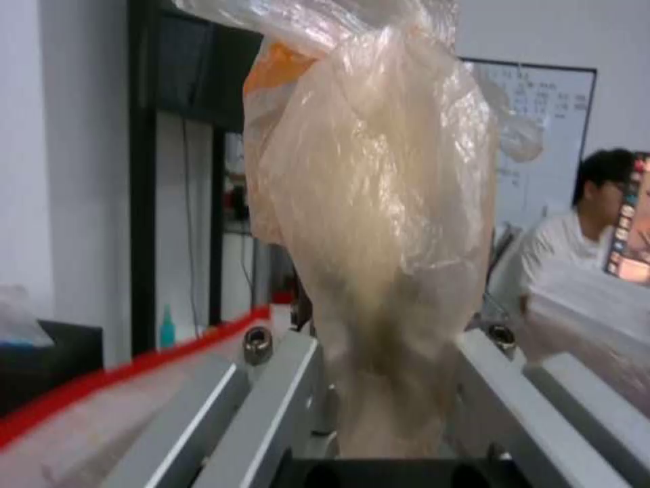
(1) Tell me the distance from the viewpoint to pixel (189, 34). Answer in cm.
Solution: about 70.7 centimetres
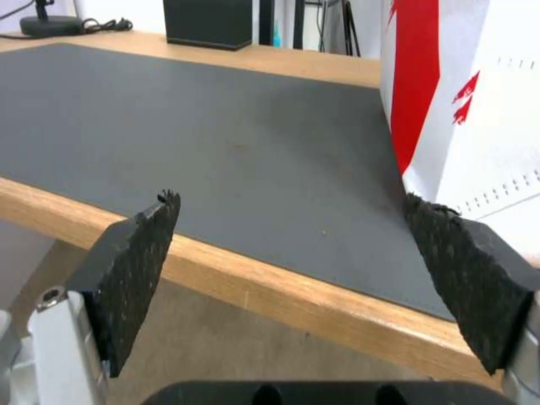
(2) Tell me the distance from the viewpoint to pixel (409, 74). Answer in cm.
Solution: about 21.8 centimetres
